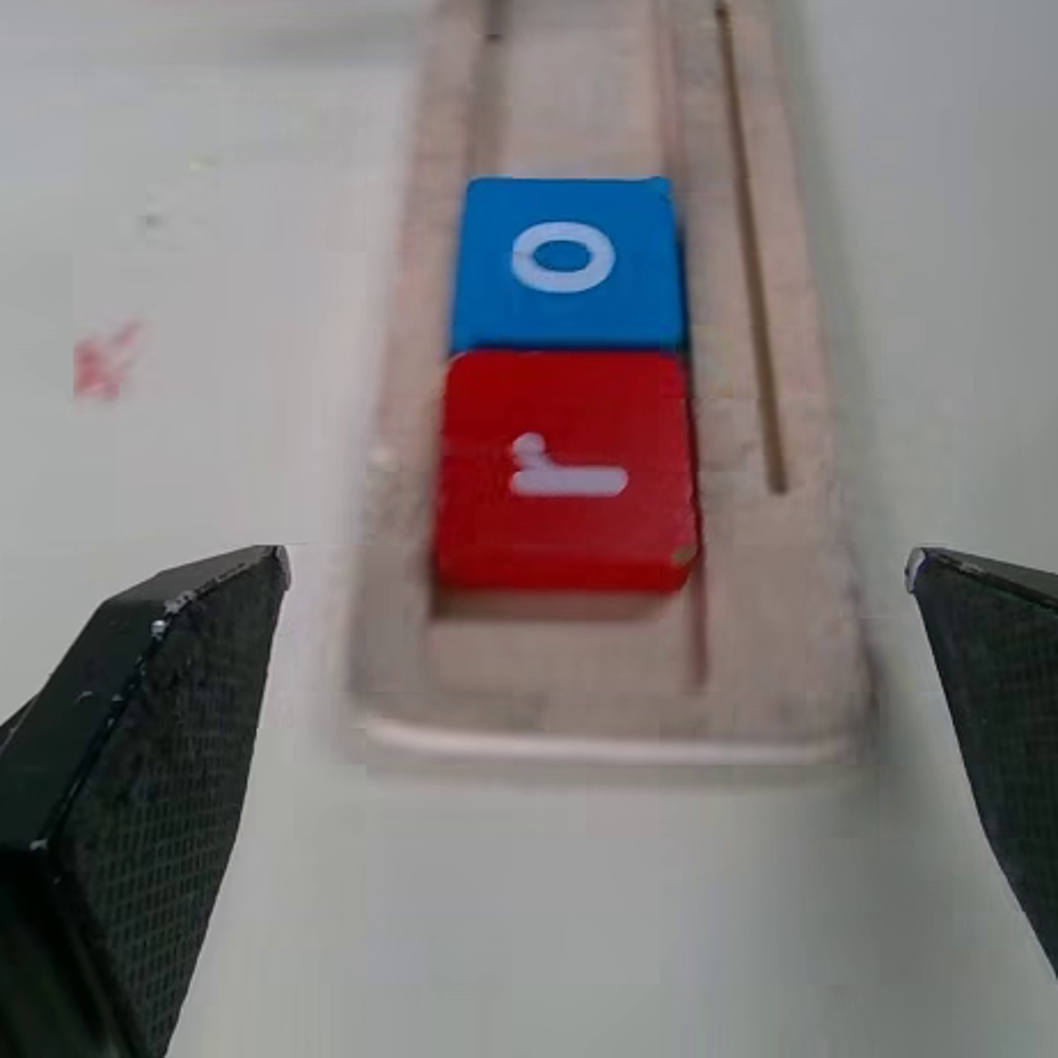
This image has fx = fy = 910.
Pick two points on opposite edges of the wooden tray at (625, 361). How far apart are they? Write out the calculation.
True size ≈ 6.1 cm
Opposite edges: (383, 361), (825, 361)
Size in pixels = 825 - 383 = 442 px
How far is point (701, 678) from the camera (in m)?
0.104
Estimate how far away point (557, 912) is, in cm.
9.2
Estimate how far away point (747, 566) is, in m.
0.109
